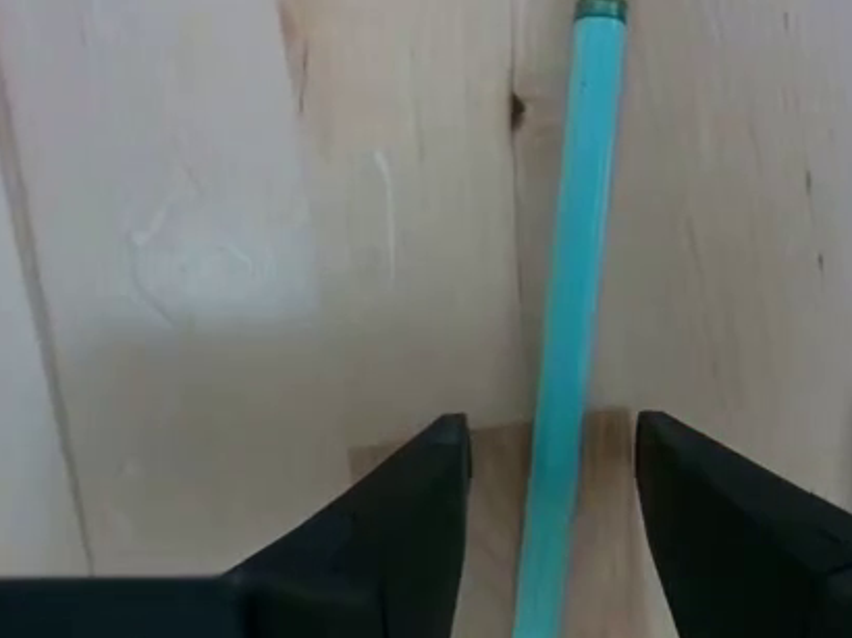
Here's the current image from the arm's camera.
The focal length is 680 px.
Tell me the up/down offset of the teal pencil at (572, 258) relative to the end effector's line of sight in the wrist image.
Answer: 0.031 meters up
